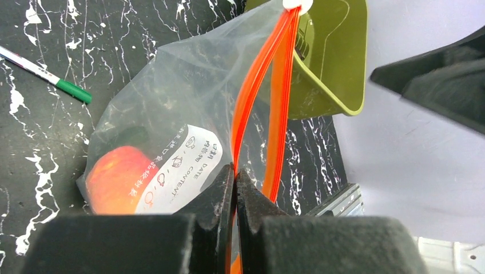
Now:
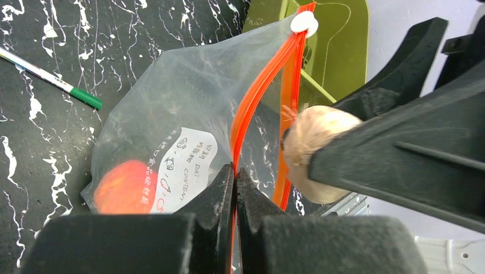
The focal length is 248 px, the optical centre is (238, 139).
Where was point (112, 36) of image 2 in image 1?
[102, 25]
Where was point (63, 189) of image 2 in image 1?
[48, 190]
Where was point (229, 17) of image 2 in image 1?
[226, 9]
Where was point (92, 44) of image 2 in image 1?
[80, 33]
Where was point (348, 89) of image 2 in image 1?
[346, 87]
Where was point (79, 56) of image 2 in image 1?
[66, 45]
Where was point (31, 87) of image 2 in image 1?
[11, 78]
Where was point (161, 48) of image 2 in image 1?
[155, 39]
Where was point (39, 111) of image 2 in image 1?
[21, 104]
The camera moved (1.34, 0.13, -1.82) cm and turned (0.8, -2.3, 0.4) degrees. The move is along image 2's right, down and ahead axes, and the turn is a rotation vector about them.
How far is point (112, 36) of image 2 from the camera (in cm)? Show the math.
Match in image 1: (102, 25)
Lens distortion: small
With the camera's turn undone = (102, 25) rotated by (-0.8, 2.3, -0.4) degrees = (115, 32)
Parallax in y = 32 - 36 = -4 px, too small to triangulate
Depth: about 37.7 cm
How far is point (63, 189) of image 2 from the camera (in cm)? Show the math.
Match in image 1: (48, 190)
Lens distortion: small
With the camera's turn undone = (48, 190) rotated by (-0.8, 2.3, -0.4) degrees = (63, 193)
Parallax in y = 193 - 189 = 4 px, too small to triangulate
Depth: about 31.1 cm
